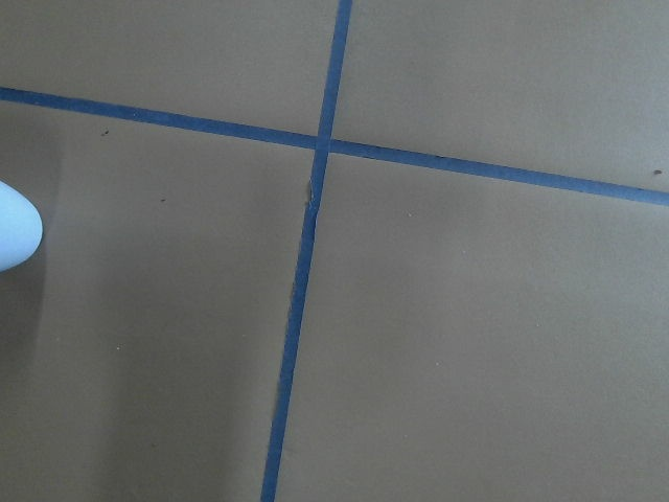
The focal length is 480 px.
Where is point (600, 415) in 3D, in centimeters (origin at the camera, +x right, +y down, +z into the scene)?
(20.1, 12.6, 36.6)

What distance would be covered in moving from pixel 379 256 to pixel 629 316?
19.8cm

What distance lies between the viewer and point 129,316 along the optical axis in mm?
351

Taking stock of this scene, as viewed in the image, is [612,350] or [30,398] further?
[612,350]

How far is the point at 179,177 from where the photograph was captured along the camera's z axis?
357 mm

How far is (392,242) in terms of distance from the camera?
1.193 ft

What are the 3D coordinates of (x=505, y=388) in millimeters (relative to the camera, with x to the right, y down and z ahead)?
(127, 105, 363)

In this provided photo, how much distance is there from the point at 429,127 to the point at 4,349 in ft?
1.152

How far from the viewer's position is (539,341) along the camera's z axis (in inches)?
14.41

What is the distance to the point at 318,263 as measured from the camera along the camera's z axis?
0.360 meters

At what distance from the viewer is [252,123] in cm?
36.2

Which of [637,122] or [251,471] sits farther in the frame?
[637,122]

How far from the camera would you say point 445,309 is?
363 mm

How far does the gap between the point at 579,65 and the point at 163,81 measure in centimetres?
32.0

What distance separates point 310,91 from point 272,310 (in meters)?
0.167

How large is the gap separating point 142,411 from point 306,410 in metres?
0.118

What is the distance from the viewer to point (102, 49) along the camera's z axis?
1.178 feet

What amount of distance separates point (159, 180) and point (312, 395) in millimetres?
195

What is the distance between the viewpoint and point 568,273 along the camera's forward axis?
14.54 inches

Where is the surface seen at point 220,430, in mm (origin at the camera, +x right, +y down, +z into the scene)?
(-84, 131, 351)
